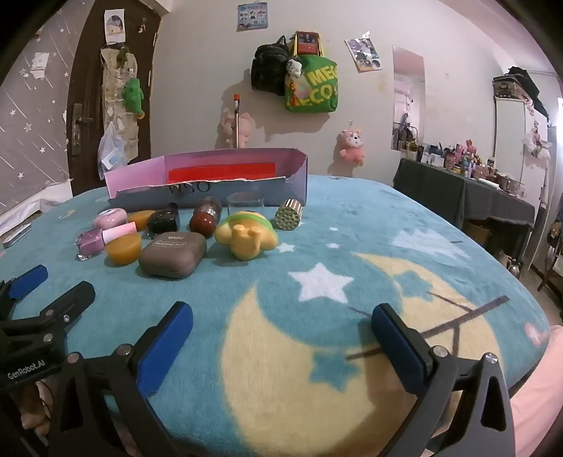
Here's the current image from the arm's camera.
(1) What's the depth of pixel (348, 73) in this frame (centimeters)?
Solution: 105.9 cm
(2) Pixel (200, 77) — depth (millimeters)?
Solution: 1049 mm
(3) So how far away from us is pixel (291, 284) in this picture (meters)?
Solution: 0.140 m
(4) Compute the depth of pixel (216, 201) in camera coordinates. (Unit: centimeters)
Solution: 22.2 cm
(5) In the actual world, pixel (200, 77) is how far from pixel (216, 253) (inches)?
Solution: 59.4 in
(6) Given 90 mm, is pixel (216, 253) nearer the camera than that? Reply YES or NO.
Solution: NO
